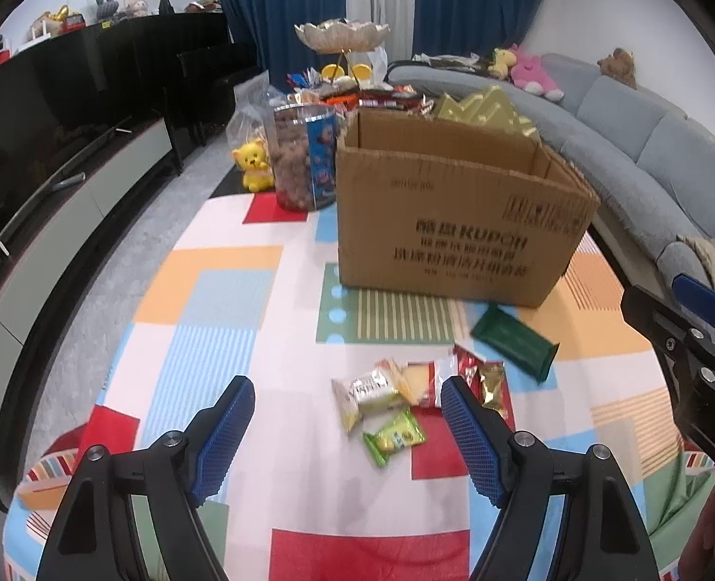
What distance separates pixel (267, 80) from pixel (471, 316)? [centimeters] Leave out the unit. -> 62
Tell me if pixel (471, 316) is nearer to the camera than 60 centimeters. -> Yes.
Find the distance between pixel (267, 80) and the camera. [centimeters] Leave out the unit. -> 51
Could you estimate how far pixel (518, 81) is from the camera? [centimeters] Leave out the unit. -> 158
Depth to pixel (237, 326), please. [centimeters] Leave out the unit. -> 28
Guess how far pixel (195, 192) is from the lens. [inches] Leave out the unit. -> 50
